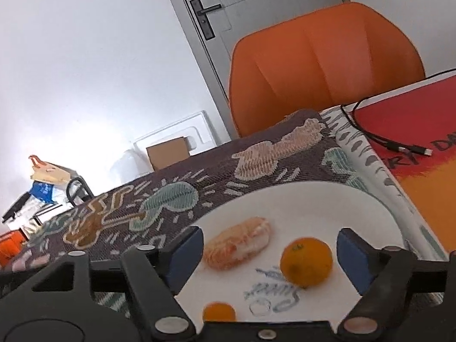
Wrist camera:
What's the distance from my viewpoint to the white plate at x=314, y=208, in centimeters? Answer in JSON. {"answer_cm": 27.5}
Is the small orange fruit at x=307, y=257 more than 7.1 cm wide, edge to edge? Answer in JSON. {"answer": false}
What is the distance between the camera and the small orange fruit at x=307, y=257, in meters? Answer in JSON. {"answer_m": 0.217}
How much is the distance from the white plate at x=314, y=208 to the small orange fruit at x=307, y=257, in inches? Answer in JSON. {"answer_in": 2.6}
